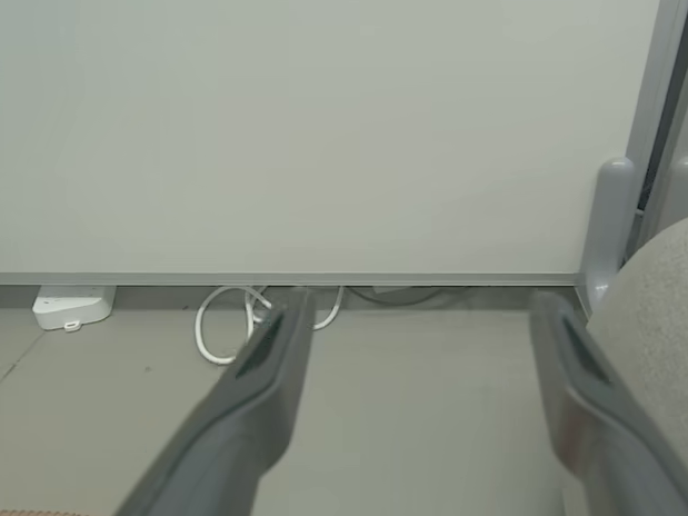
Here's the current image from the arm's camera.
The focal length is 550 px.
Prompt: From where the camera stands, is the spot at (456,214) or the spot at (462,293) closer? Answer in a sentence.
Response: The spot at (456,214) is in front.

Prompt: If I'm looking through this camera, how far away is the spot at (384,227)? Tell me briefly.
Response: Estimated at 26.3 inches.

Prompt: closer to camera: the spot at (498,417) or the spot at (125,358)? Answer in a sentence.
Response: That's the spot at (498,417).

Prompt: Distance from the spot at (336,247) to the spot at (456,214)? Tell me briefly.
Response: Roughly 6.2 inches.

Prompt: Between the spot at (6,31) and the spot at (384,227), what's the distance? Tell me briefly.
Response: About 17.1 inches, straight-line.

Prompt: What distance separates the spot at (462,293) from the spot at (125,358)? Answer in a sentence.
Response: I get 18.2 inches.

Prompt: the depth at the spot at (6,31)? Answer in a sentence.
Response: The camera is 23.4 inches from the spot at (6,31).

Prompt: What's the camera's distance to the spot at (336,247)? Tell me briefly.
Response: About 27.4 inches from the camera.

